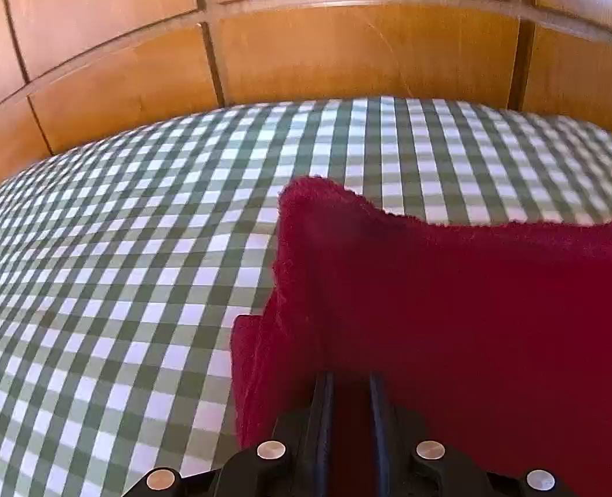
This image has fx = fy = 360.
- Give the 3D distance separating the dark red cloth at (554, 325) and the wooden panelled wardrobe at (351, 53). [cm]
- 40.2 cm
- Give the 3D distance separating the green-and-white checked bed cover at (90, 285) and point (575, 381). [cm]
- 30.2 cm
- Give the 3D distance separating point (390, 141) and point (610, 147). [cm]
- 27.7 cm
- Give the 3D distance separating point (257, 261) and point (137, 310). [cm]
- 8.4 cm
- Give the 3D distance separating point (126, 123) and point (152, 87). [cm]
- 8.0 cm
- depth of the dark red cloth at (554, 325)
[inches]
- 5.1 in
